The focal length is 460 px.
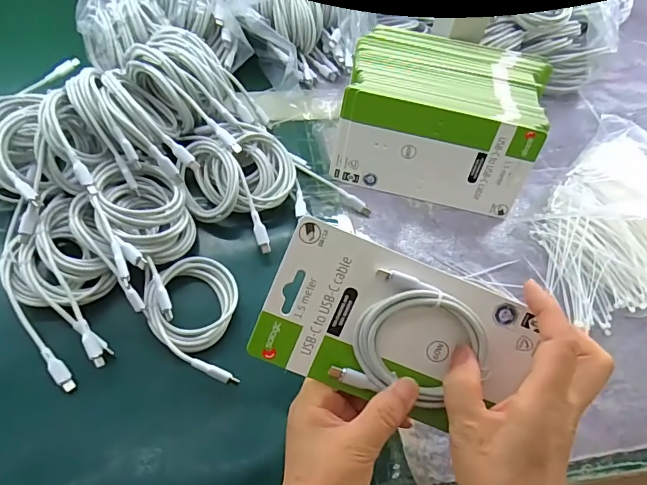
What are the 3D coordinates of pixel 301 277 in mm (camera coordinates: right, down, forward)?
(-14, 23, 294)

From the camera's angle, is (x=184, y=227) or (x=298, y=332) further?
(x=184, y=227)

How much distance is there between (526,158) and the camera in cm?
43.5

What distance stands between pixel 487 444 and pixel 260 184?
0.999 feet

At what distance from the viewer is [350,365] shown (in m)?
0.302

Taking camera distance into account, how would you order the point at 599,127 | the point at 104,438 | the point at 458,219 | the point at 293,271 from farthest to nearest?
the point at 599,127
the point at 458,219
the point at 104,438
the point at 293,271

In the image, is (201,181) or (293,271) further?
(201,181)

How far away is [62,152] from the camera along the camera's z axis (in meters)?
0.403

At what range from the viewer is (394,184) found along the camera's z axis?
1.574 feet

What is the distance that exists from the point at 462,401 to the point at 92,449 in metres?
0.277

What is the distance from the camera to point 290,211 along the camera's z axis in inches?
17.67

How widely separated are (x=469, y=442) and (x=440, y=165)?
10.96 inches

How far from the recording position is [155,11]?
49.6 centimetres

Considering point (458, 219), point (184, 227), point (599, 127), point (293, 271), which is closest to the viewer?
point (293, 271)

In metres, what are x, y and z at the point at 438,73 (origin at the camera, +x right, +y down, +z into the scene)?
(0.114, -0.167, 0.451)

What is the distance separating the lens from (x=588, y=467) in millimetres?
362

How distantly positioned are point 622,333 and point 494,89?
258 millimetres

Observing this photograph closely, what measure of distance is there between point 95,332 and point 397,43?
0.394m

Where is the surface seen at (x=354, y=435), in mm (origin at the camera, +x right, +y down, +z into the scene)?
(19, 116, 273)

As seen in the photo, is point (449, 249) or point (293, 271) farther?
point (449, 249)

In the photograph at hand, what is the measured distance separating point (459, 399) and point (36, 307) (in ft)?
1.139

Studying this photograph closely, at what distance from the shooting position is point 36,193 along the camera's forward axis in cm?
39.9

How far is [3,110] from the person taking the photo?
1.447 feet
